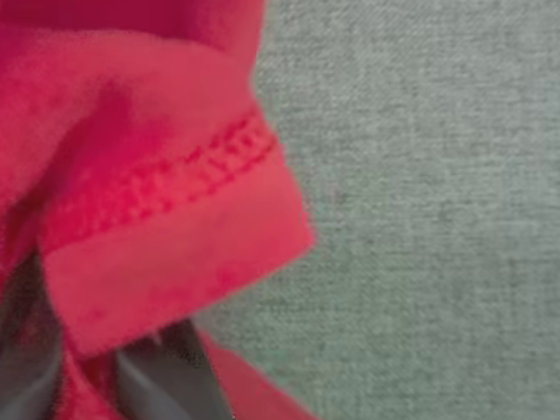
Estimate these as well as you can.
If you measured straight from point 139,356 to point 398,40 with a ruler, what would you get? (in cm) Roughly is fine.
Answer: About 8 cm
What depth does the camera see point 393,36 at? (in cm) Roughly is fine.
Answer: About 14 cm
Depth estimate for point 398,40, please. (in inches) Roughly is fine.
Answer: About 5 in
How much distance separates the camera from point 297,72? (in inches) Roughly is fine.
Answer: About 5 in
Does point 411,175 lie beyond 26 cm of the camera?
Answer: No
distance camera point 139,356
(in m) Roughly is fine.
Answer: About 0.08 m
